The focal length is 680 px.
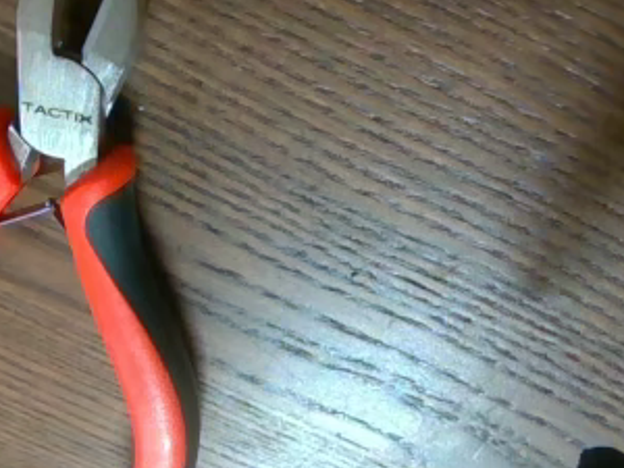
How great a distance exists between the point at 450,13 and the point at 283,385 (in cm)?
7.1

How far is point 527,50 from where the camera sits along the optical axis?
0.098 m

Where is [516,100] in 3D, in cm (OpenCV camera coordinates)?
(2.9, -1.9, 10.2)

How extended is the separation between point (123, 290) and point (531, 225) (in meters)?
0.065

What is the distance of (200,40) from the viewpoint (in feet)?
0.323

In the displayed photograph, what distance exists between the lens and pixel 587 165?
0.106 m

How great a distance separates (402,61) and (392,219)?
2.5cm

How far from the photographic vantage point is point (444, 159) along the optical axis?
0.348 ft

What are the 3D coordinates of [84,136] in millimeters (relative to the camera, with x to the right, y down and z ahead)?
(-33, -14, 95)

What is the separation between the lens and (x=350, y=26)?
9.7 centimetres

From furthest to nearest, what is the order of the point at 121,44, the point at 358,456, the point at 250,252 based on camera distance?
the point at 358,456
the point at 250,252
the point at 121,44

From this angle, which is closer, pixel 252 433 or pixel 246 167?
pixel 246 167

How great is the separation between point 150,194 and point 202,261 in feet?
0.048

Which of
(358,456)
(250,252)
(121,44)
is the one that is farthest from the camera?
(358,456)

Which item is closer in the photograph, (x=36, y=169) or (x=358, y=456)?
(x=36, y=169)

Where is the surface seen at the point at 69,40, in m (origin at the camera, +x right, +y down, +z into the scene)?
(-0.036, -0.029, 0.098)

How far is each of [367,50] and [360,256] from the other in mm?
34

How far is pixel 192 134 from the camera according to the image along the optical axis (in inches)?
4.14

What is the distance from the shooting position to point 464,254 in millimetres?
114

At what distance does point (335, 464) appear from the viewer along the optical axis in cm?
13.6

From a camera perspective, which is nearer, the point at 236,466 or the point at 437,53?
the point at 437,53

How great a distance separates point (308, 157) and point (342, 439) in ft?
0.194

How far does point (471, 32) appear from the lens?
0.097m
